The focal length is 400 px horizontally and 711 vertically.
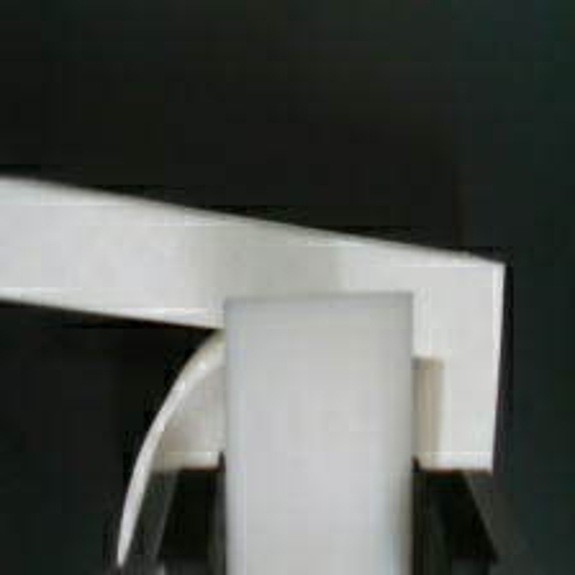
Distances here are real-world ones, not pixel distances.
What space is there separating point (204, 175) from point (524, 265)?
135 millimetres

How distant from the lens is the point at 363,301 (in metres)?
0.081

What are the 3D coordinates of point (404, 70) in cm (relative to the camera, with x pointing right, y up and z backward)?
(4.5, 4.8, -16.3)

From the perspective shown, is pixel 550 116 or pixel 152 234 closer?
pixel 152 234

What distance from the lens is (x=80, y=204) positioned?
12.6cm

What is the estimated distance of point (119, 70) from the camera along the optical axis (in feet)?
0.503

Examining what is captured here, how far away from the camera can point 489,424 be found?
0.477ft

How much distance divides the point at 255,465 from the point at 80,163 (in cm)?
11.3

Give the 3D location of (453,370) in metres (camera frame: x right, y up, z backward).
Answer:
(0.057, -0.017, -0.143)

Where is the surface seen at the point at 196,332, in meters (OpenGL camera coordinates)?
(-0.038, -0.011, -0.162)

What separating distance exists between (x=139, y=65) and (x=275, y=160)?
5.5 cm

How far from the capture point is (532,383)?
0.177m

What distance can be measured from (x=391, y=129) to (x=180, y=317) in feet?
0.303

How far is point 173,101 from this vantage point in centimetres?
15.6

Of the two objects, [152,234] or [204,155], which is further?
[204,155]

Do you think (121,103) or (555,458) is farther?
(555,458)

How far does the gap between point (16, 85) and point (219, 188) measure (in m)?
0.077

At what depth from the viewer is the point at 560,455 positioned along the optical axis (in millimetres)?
181

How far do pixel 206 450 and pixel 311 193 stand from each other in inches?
2.78

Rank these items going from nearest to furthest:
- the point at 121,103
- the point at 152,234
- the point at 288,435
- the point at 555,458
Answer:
1. the point at 288,435
2. the point at 152,234
3. the point at 121,103
4. the point at 555,458

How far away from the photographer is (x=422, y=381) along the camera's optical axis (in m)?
0.157

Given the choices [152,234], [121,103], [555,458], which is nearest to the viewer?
[152,234]

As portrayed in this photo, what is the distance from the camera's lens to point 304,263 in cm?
13.5
